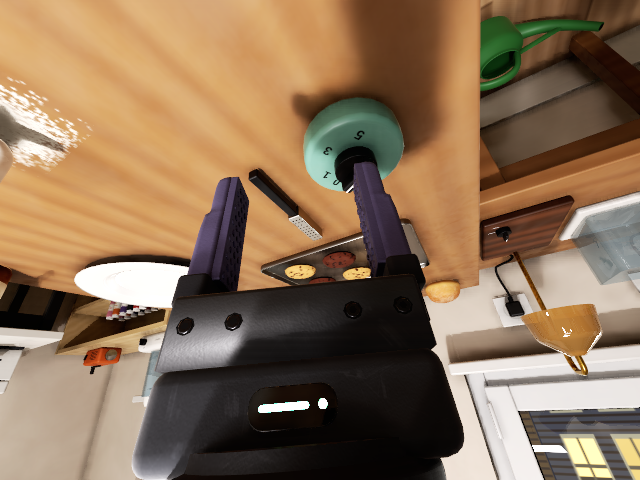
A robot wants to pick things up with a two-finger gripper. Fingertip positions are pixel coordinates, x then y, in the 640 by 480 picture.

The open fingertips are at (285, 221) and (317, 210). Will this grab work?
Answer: Yes

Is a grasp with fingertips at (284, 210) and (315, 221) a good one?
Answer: No

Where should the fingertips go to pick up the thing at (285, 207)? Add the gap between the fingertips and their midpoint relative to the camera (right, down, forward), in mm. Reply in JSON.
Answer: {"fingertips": [[278, 211], [304, 201]], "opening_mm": 39, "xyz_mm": [-39, -45, 342]}

